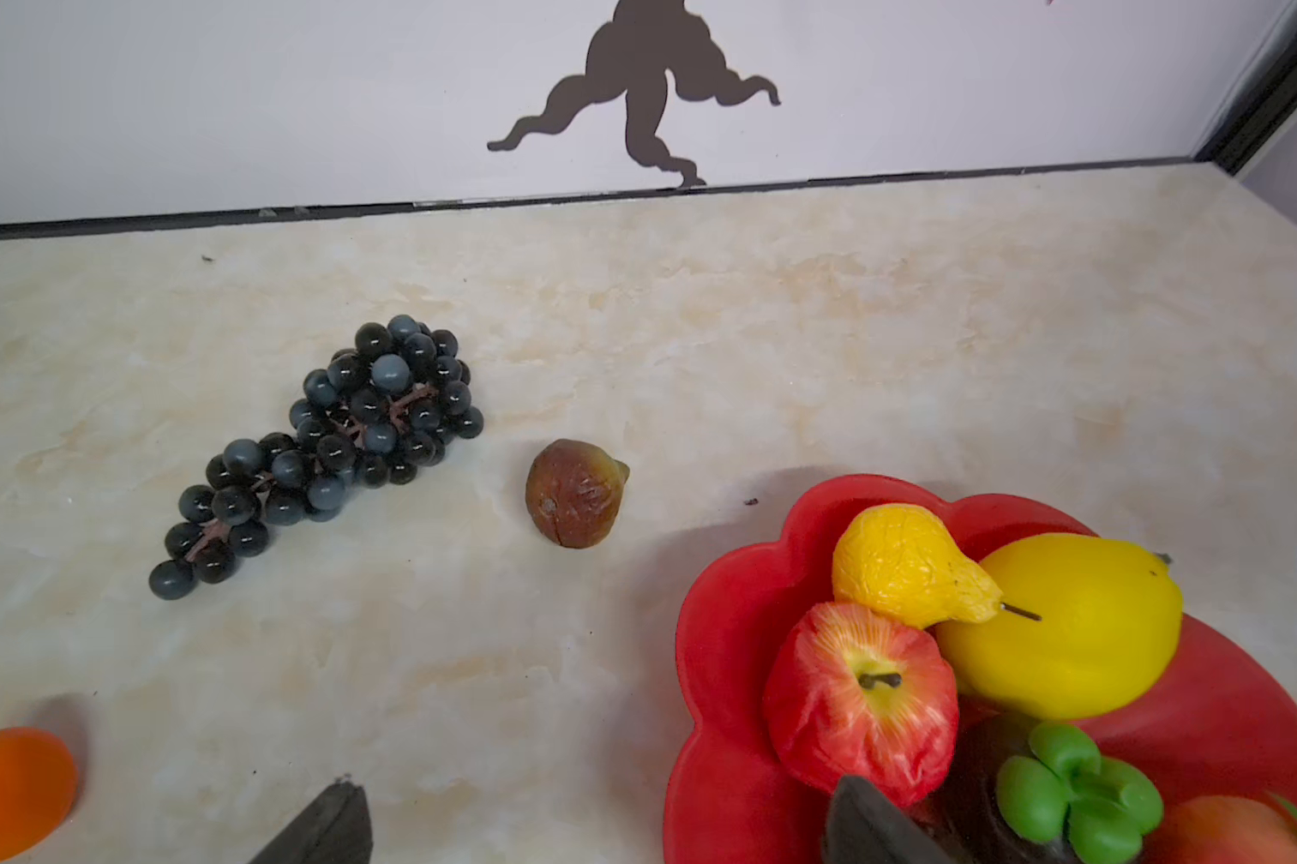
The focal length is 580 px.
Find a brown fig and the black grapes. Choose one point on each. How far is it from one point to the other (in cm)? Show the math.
Brown fig: at (572, 492), depth ~ 27.6 cm
Black grapes: at (327, 453), depth ~ 27.9 cm
Difference across the image ~ 12.0 cm
Depth difference = 27.9 - 27.6 = 0.3 cm
Total distance = sqrt(difference across the image**2 + depth difference**2) = sqrt(12.0**2 + 0.3**2) = 12.0 cm
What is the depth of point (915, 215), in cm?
48.6
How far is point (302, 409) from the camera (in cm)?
29.6
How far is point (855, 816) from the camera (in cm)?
8.6
